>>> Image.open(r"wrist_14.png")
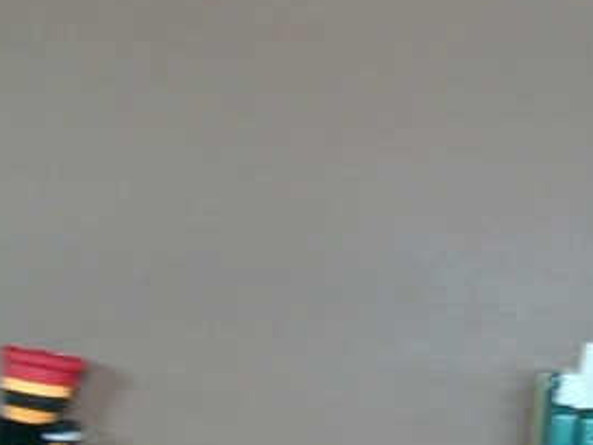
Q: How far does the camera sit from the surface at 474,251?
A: approximately 404 mm
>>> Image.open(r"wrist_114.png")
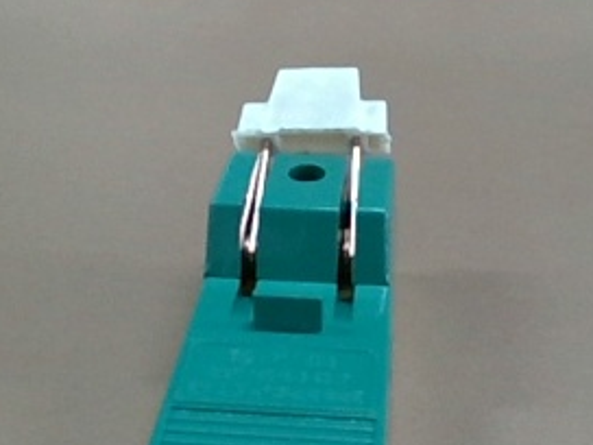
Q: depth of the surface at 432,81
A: approximately 380 mm
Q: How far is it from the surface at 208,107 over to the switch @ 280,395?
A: approximately 213 mm
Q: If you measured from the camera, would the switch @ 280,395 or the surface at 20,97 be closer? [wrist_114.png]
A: the switch @ 280,395
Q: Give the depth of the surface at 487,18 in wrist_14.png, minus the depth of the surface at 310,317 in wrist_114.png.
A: 258 mm
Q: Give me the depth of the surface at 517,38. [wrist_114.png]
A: approximately 428 mm
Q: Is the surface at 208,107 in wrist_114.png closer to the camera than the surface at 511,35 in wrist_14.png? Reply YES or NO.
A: YES
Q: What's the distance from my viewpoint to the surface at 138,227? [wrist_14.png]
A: approximately 430 mm
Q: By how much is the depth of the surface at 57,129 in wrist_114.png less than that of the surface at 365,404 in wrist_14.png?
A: 53 mm
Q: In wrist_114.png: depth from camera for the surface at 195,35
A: approximately 433 mm
